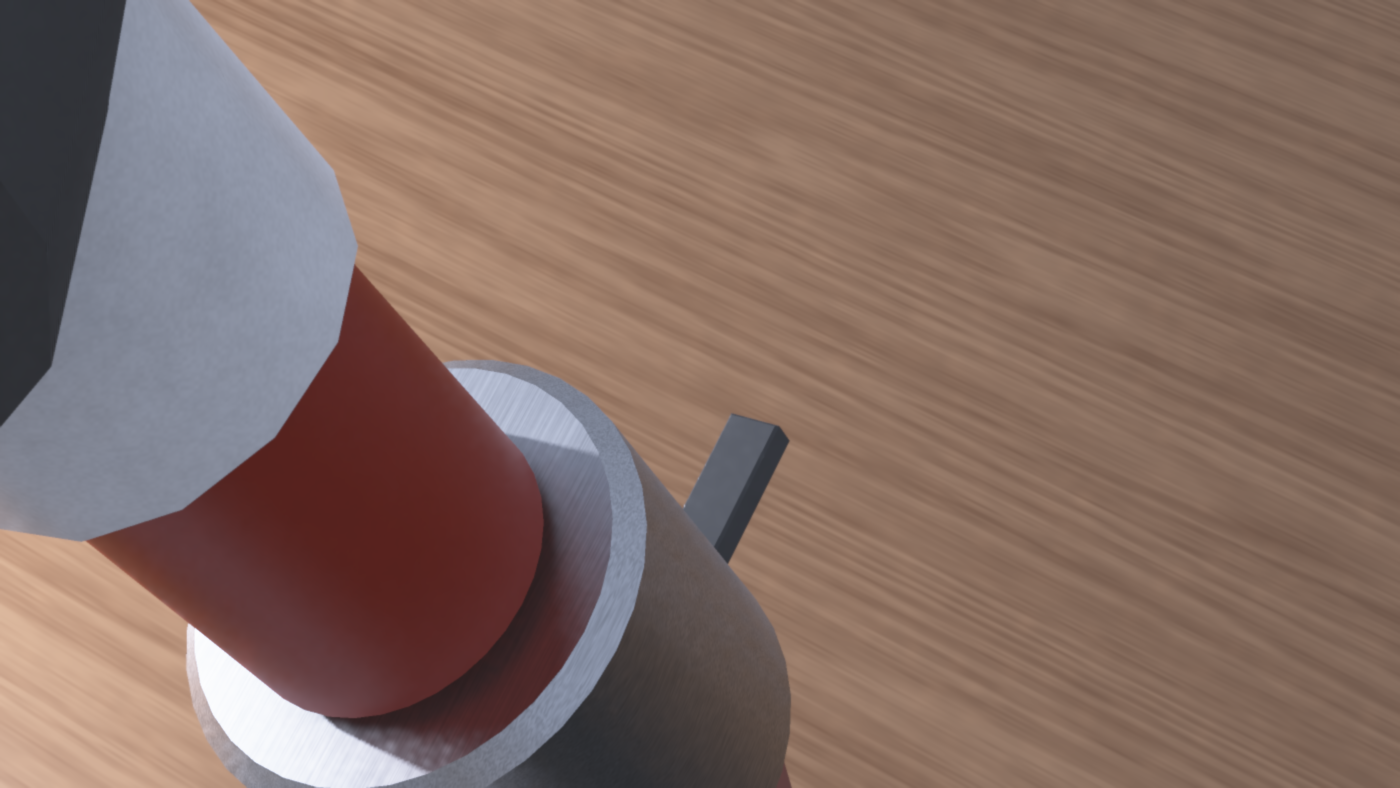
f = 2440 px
Under 10 inches from the camera, the point at [121, 721]? Write 1 for yes and 0 for no. Answer: 0
Distance of the point at [277, 248] from camera < 8 inches? Write 1 for yes and 0 for no. Answer: 0
What's nearer the camera in this picture, the point at [769, 407] or the point at [757, 781]? Answer: The point at [757, 781].
